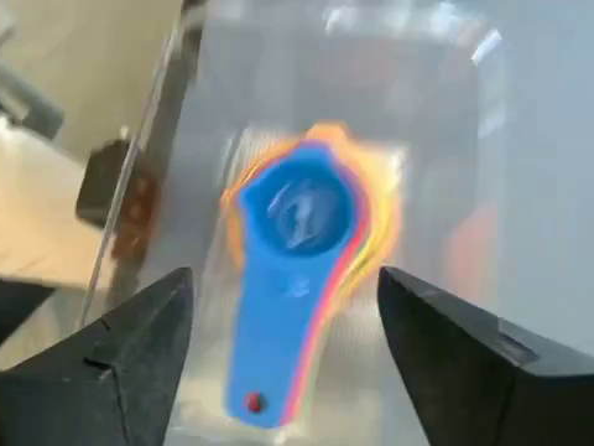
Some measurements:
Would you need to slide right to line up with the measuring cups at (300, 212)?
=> Yes
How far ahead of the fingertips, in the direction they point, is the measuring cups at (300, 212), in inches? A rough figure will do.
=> Approximately 4 in
